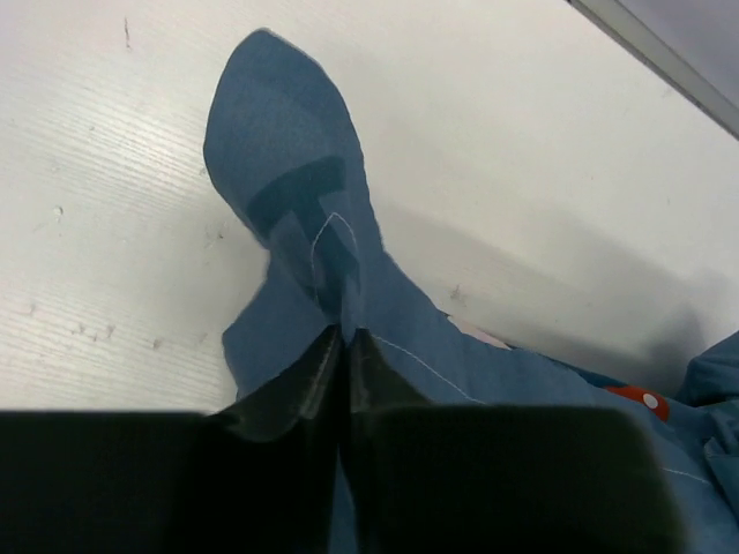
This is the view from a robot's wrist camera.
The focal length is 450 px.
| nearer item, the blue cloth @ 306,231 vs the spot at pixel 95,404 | The blue cloth @ 306,231 |
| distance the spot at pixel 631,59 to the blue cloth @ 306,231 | 0.392 m |
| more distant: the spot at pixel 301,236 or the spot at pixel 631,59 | The spot at pixel 631,59 |
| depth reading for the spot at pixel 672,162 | 0.430 m |
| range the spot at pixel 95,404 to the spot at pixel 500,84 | 0.380 m |
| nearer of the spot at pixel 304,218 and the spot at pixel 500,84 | The spot at pixel 304,218 |
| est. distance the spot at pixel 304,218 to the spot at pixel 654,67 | 0.414 m |
